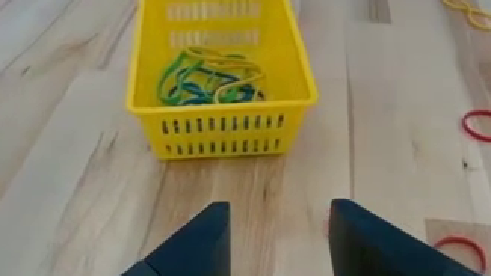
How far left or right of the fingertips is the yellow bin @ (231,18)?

Left by 0.019 meters

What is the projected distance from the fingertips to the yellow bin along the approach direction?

0.318 meters

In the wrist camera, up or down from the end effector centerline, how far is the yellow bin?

Up by 0.010 meters

